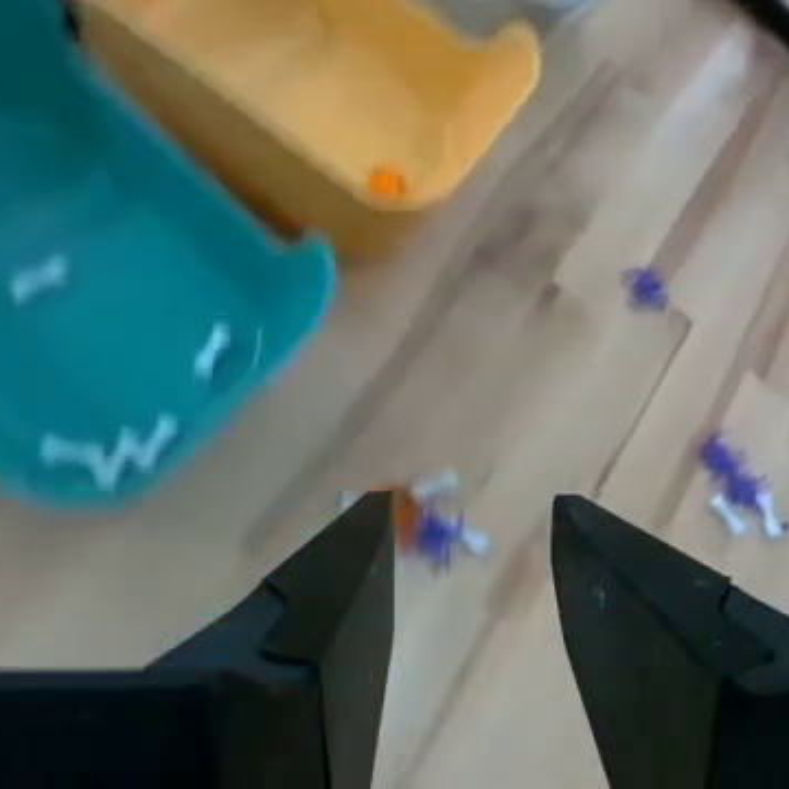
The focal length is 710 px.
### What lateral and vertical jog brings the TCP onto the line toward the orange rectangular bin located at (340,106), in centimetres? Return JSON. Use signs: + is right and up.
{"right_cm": -5.1, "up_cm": 7.5}

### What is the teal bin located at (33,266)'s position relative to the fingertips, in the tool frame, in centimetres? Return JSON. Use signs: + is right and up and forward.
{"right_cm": -18.0, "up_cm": 0.4, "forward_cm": 22.0}

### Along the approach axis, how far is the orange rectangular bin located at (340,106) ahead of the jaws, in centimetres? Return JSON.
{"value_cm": 32.9}

